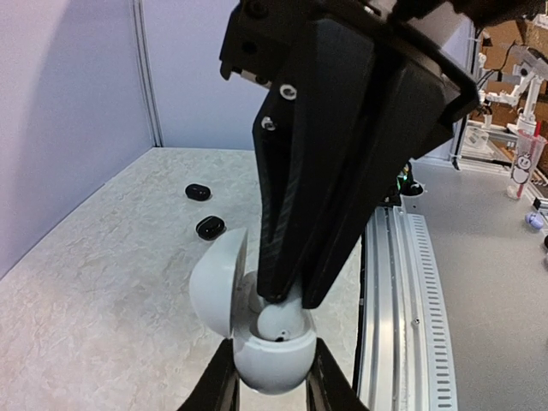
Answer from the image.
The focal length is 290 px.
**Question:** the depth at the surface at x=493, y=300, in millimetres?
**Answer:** 367 mm

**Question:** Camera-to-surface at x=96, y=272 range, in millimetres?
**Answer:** 467 mm

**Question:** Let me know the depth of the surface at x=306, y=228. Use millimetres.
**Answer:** 72 mm

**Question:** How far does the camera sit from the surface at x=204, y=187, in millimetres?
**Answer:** 674 mm

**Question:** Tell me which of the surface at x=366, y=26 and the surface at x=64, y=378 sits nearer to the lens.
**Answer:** The surface at x=366, y=26

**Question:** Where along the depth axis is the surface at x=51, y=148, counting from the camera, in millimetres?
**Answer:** 580 mm

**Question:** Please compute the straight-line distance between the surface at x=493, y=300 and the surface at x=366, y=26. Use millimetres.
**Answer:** 499 mm

